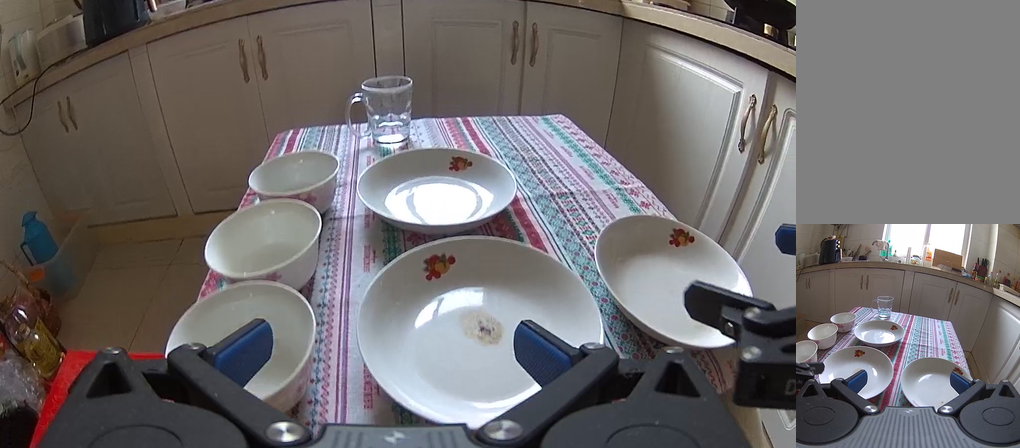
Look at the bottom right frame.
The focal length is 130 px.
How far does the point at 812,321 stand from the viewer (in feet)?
4.619

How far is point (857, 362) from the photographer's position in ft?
1.090

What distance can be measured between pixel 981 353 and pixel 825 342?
122.1 centimetres

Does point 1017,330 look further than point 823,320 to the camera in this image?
No

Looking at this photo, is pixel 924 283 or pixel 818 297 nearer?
pixel 924 283

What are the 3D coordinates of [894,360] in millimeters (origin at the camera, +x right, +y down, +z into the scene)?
(-41, 71, 369)

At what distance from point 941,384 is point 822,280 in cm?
154.2

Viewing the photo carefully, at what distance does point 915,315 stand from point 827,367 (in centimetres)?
102.0

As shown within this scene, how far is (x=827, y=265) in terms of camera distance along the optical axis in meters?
1.014

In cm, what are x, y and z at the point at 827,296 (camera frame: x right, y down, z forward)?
(-93.3, -46.3, 122.0)

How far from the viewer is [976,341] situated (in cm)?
122.2

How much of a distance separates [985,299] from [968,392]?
123.5 centimetres

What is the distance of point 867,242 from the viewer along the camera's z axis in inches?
50.90

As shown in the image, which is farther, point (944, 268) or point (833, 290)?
point (944, 268)

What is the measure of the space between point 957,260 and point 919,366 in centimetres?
149.9

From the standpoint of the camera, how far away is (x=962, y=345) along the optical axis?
1.302m

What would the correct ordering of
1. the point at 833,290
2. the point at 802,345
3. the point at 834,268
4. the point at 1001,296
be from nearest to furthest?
the point at 802,345 < the point at 1001,296 < the point at 834,268 < the point at 833,290

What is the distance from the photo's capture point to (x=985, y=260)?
3.791 ft

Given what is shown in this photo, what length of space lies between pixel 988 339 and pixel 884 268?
3.714ft

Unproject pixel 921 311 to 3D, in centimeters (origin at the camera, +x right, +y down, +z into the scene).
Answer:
(12.5, -22.8, 119.3)

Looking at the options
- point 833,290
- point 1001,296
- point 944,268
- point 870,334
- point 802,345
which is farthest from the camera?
point 944,268

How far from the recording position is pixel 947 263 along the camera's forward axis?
1.294m

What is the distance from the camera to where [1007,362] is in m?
0.655
